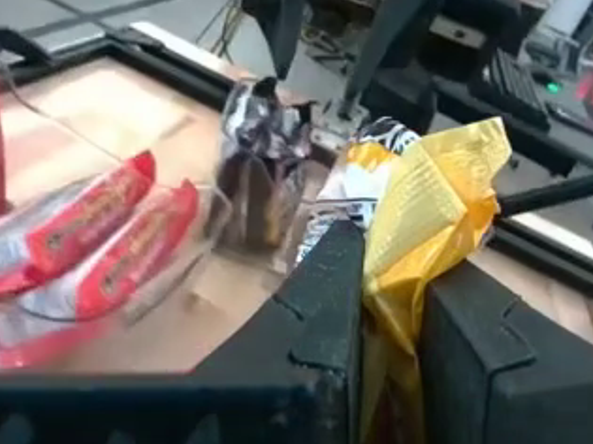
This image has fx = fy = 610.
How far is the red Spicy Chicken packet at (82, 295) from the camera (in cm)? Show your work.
Real size ≈ 3.1 cm
Edges: (67, 273), (103, 326)
Apparent size = √((103 - 67)² + (326 - 273)²) = 64 px
Depth = focal length × real size / apparent size = 610 × 3.1 / 64 = 29.5 cm
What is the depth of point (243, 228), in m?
0.524
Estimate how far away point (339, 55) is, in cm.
35.3
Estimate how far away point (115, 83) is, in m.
0.719
